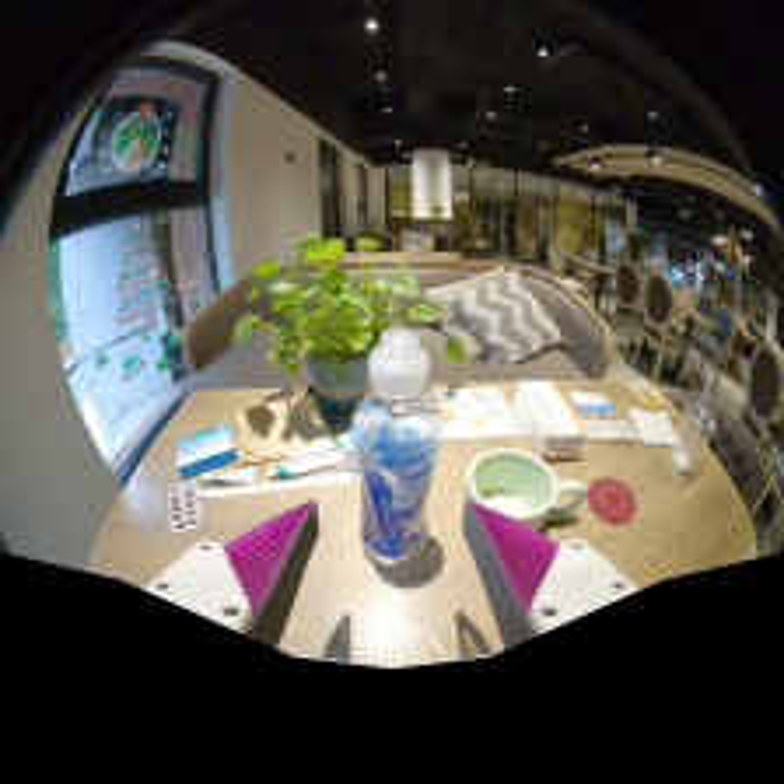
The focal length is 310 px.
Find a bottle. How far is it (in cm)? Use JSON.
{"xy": [397, 449], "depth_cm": 20.7}
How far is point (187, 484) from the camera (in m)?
0.373
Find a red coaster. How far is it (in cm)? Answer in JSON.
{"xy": [614, 502], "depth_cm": 32.9}
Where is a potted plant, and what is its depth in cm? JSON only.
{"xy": [334, 327], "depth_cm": 42.7}
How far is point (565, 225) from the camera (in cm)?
486.3
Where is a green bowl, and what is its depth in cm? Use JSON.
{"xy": [516, 484], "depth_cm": 34.5}
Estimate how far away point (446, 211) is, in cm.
434.2
